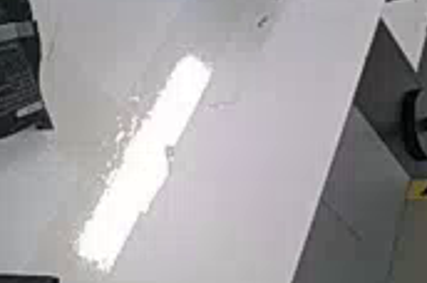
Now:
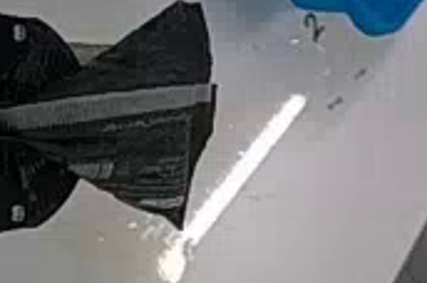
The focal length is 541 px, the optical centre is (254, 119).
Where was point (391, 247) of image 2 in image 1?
[324, 140]
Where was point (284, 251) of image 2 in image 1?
[243, 150]
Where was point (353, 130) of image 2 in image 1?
[280, 43]
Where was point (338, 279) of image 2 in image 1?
[288, 170]
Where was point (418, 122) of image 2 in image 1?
[329, 34]
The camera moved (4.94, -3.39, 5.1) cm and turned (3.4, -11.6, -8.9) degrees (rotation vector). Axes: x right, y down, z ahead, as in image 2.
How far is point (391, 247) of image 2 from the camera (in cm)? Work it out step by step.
In image 1: (324, 140)
Lens distortion: small
With the camera's turn undone = (324, 140) rotated by (-3.4, 11.6, 8.9) degrees = (433, 194)
Disparity in y = 194 − 247 = -53 px
Pixels from centre = 194 − 119 = 75 px
Depth = (focal length × move down − pixels from centre × move ahead) ÷ disparity = (541 × (-3.39) − 75 × 5.1) ÷ (-53) = (-1833.99 − 382.5) ÷ (-53) = -2216.49 ÷ (-53) = 41.8 cm
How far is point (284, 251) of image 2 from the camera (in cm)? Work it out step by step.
In image 1: (243, 150)
Lens distortion: small
With the camera's turn undone = (243, 150) rotated by (-3.4, 11.6, 8.9) degrees = (346, 190)
Disparity in x = 346 − 284 = 62 px
Pixels from centre = 346 − 254 = 92 px
Depth = (focal length × move right − pixels from centre × move ahead) ÷ disparity = (541 × 4.94 − 92 × 5.1) ÷ 62 = (2672.54 − 469.2) ÷ 62 = 2203.34 ÷ 62 = 35.5 cm
